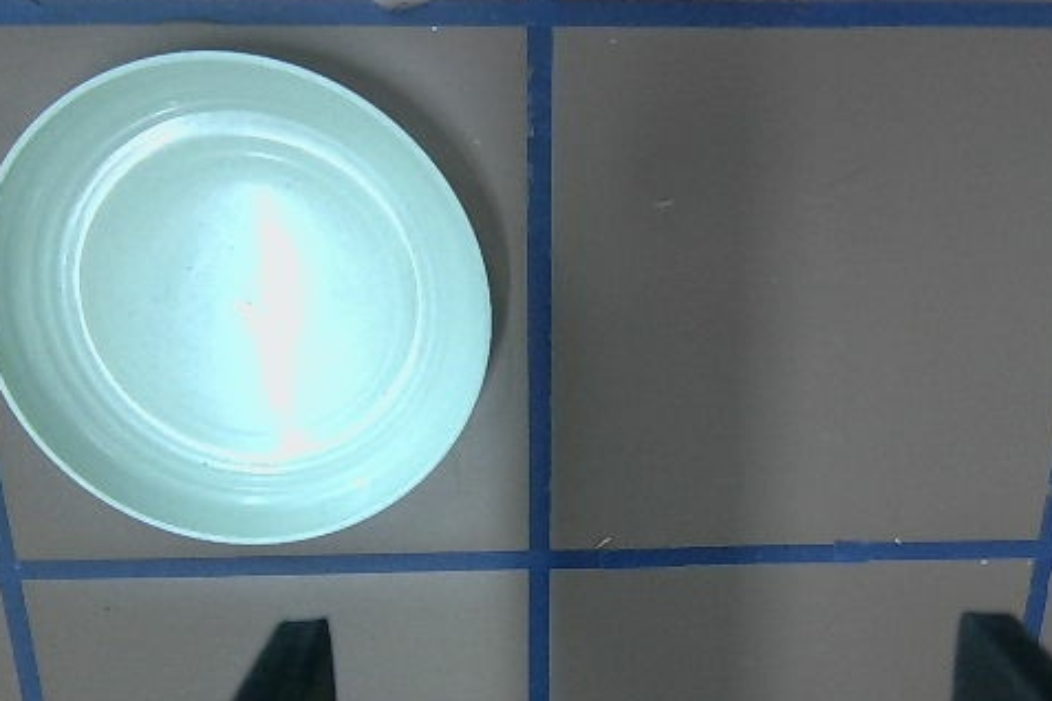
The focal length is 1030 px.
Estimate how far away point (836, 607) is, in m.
0.493
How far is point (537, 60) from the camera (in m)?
0.400
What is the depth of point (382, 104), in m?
0.403
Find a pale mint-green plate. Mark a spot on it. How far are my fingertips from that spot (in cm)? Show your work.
Where the fingertips would meet: pixel (643, 637), depth ~ 15.9 cm
Pale mint-green plate: pixel (234, 318), depth ~ 42.2 cm
Forward = object depth - fingertip depth = 42.2 - 15.9 = 26.3 cm
Right of the fingertips ~ -14.8 cm
Down from the fingertips ~ -6.7 cm
Total distance = sqrt(forward**2 + right**2 + down**2) = sqrt(26.3**2 + (-14.8)**2 + (-6.7)**2) = 30.9 cm
